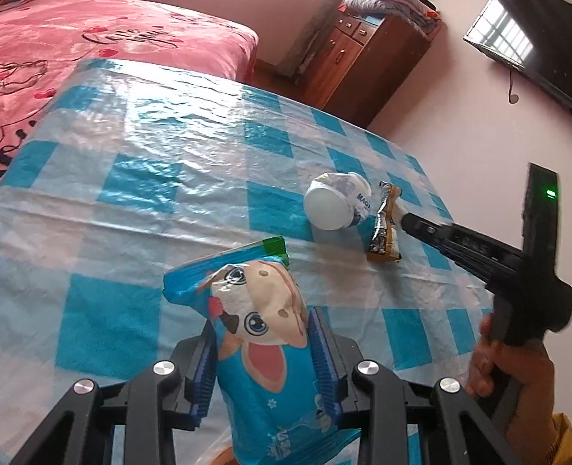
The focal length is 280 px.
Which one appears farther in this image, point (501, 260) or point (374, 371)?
point (501, 260)

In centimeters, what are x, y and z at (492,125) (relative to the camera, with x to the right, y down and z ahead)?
(77.4, -40.5, 76.5)

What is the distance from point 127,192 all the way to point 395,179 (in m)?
0.371

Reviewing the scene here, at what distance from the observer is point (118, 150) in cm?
19.0

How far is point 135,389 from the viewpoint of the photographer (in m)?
0.058

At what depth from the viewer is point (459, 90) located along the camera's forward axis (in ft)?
3.070

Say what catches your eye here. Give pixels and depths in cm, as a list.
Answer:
- blue-and-white check plastic tablecloth (179, 140): 23.0 cm
- cartoon dog (265, 348): 9.1 cm

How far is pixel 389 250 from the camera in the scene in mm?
255

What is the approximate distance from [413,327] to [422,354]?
2.7 centimetres

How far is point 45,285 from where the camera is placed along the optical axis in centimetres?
10.8

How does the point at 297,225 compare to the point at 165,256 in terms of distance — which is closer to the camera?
the point at 165,256

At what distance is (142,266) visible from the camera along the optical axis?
0.484 ft

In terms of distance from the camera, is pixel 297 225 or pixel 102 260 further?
pixel 297 225

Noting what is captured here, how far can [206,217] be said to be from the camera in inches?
7.57

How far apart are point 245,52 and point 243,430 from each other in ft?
3.689

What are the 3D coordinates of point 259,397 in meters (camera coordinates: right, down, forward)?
(-0.008, 0.056, 0.082)

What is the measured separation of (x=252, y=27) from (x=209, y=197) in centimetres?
250.6

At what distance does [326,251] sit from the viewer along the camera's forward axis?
22.9 cm
